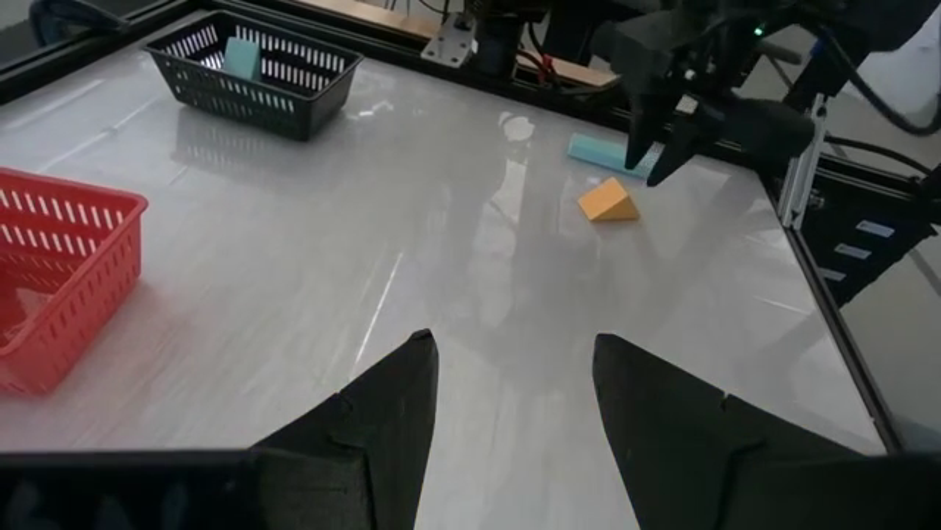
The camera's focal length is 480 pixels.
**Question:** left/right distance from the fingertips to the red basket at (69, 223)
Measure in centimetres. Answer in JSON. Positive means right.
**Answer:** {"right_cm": -24.5}

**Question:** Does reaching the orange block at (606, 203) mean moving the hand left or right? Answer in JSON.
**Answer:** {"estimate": "right"}

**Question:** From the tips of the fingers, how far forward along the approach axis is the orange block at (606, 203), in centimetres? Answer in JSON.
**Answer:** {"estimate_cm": 34.1}

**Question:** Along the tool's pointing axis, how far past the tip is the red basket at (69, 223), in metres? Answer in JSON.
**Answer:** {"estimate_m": 0.168}

